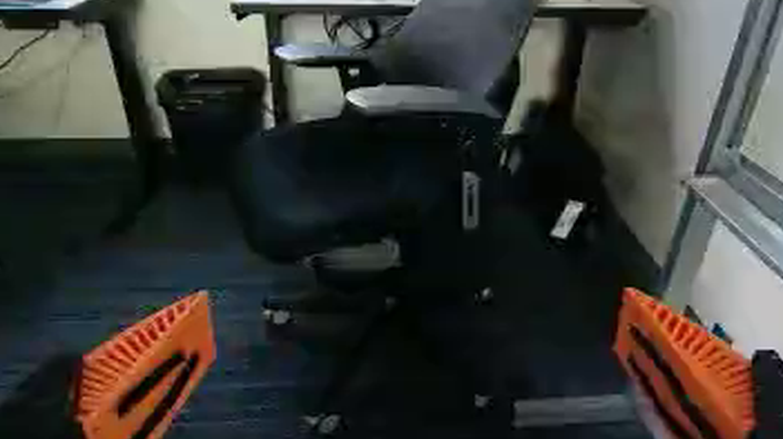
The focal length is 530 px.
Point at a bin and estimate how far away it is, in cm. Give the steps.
Location: (213, 119)
Opposite edges: (211, 70), (215, 179)
Size in pixels = √((215 − 211)² + (179 − 70)²) = 109 px
True size ≈ 42.3 cm
Depth = focal length × true size ÷ size in pixels = 530 × 42.3 ÷ 109 = 205.7 cm
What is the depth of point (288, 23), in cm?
203.9
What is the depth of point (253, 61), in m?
2.131
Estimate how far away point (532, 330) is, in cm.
144.3
